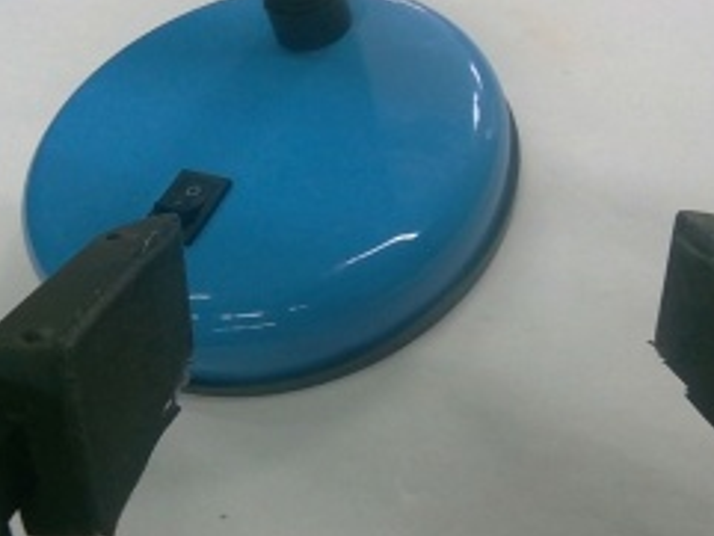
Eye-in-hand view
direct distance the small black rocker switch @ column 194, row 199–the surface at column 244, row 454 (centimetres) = 6.2
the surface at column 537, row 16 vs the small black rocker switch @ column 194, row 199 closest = small black rocker switch @ column 194, row 199
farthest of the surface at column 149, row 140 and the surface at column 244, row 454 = surface at column 149, row 140
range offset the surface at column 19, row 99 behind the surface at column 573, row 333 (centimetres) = 9.1
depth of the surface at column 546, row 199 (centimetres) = 17.3
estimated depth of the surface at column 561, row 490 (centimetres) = 13.0
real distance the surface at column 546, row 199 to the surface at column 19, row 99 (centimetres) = 19.4
